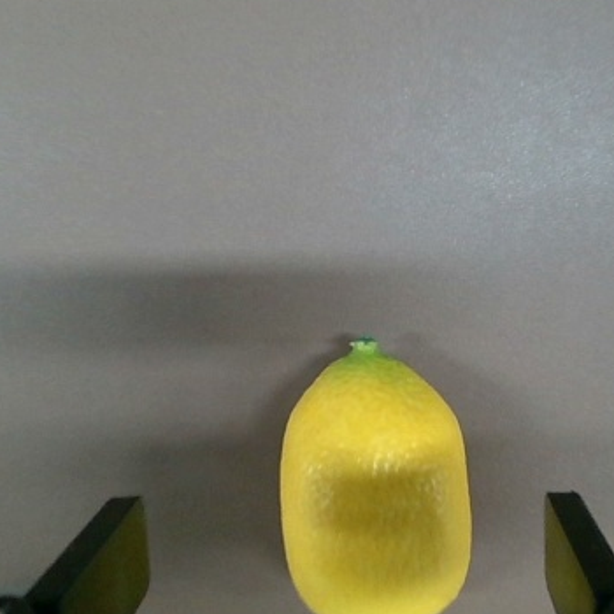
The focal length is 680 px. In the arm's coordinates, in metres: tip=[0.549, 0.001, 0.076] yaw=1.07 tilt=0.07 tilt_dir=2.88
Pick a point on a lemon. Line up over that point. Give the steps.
Lemon: pixel (376, 490)
Spot straight below the gripper: (353, 468)
Gap right in the picture ≈ 0.006 m
Gap up in the picture ≈ -0.006 m
Picture right, in the arm's axes = (cos(yaw), sin(yaw)) = (cos(1.07), sin(1.07)) = (0.480, 0.877)
Picture up, in the arm's axes = (-sin(yaw), cos(yaw)) = (-0.877, 0.480)
Move = gap right × picture right + gap up × picture up = 0.006 × (0.480, 0.877) + (-0.006) × (-0.877, 0.480) = (0.008, 0.002) m
Goal = tip + move = (0.549, 0.001) + (0.008, 0.002) = (0.557, 0.003) m
Length of the move = √(0.008² + 0.002²) = 0.008 m
Lined up to begin with (within 0.02 m)? 0.008 < 0.02, so yes
